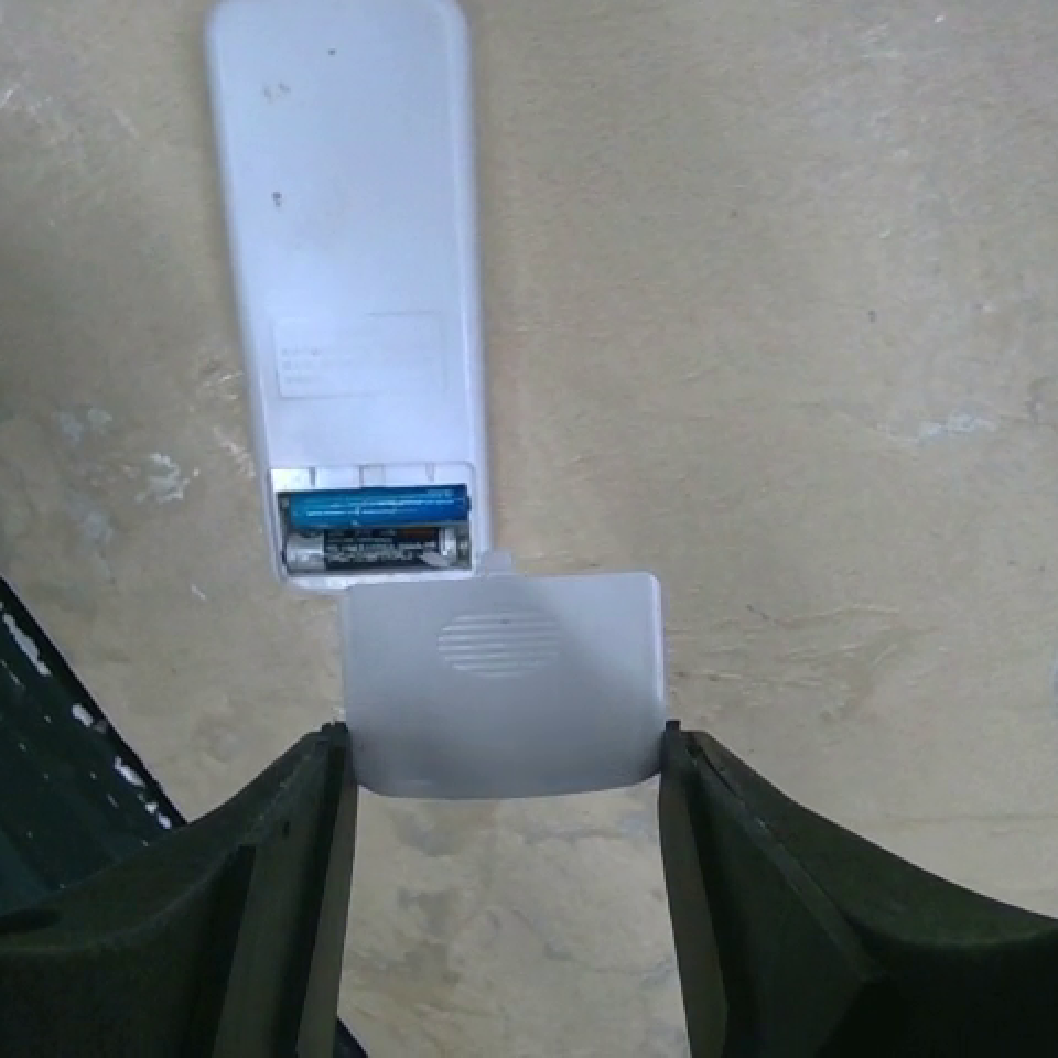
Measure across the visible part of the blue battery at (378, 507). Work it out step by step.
Real size ≈ 4.4 cm
Edge pixels: (288, 513), (470, 502)
Size in the image = √((470 - 288)² + (513 - 502)²) = 182 px
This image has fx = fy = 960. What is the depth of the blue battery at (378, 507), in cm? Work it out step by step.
Distance = focal length · real size / size in the image = 960 · 4.4 / 182 = 23.2 cm
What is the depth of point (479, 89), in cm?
21.1
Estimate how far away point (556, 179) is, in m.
0.219
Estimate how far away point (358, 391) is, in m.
0.216
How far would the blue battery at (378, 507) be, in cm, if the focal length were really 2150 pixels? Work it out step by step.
Distance = focal length · real size / size in the image = 2150 · 4.4 / 182 = 52.0 cm
